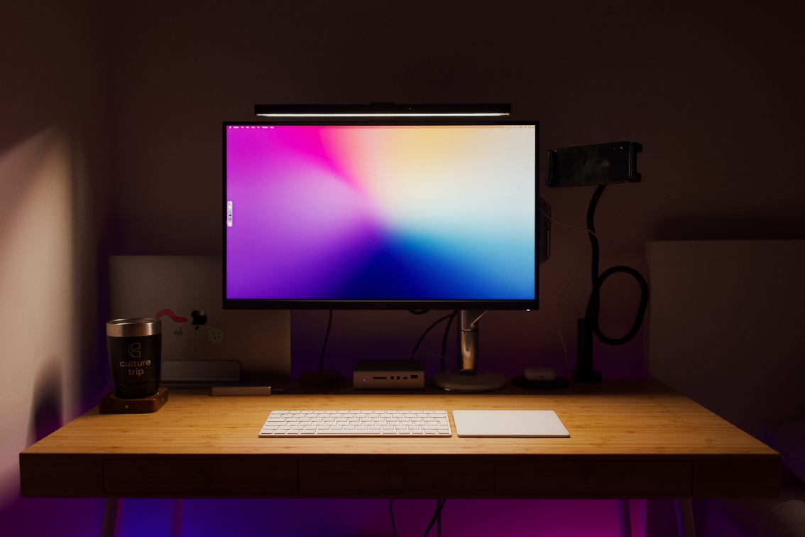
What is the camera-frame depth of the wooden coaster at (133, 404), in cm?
113.1
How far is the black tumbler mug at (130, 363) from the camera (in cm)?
113.4
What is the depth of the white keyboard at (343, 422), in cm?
102.8
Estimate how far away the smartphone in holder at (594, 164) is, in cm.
130.1
